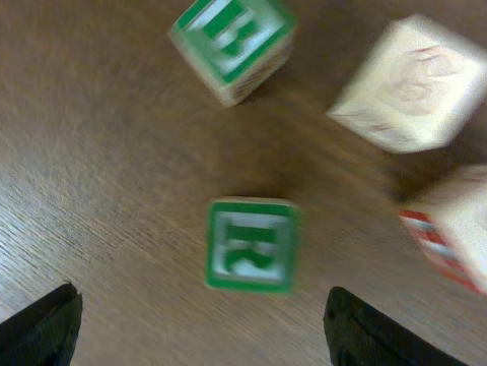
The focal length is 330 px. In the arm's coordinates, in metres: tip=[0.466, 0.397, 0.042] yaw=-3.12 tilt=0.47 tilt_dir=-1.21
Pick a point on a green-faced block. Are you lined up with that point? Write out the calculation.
Green-faced block: pixel (252, 223)
Where the gripper would land: (209, 284)
Gap right in the picture: about 0.014 m
Gap up in the picture: about 0.021 m
Picture right, in the arm's axes = (cos(yaw), sin(yaw)) = (cos(-3.12), sin(-3.12)) = (-1.000, -0.022)
Picture up, in the arm's axes = (-sin(yaw), cos(yaw)) = (0.022, -1.000)
Move = gap right * picture right + gap up * picture up = 0.014 * (-1.000, -0.022) + 0.021 * (0.022, -1.000) = (-0.014, -0.021) m
Target = tip + move = (0.466, 0.397) + (-0.014, -0.021) = (0.452, 0.376) m
Distance to move = sqrt((-0.014)^2 + (-0.021)^2) = 0.025 m
Lined up (within 0.02 m)? 0.025 >= 0.02, so no
